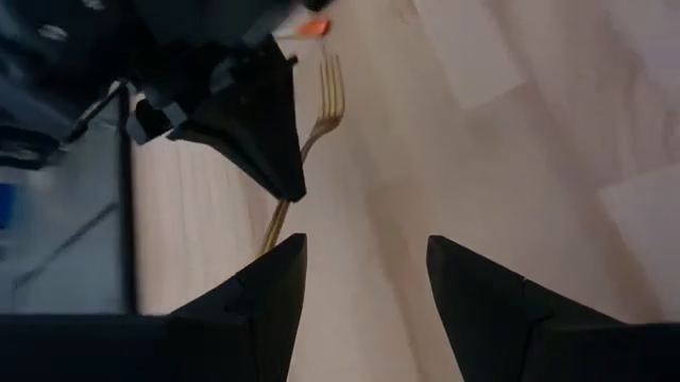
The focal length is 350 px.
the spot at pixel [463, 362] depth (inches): 3
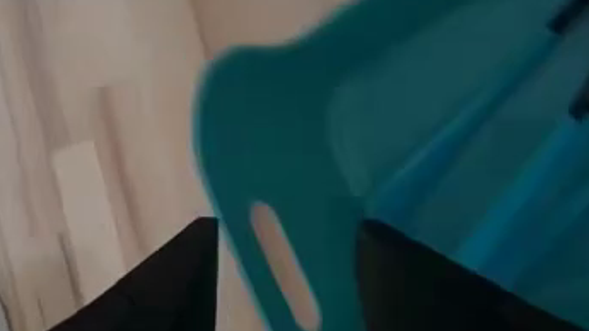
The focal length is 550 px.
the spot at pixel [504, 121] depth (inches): 8
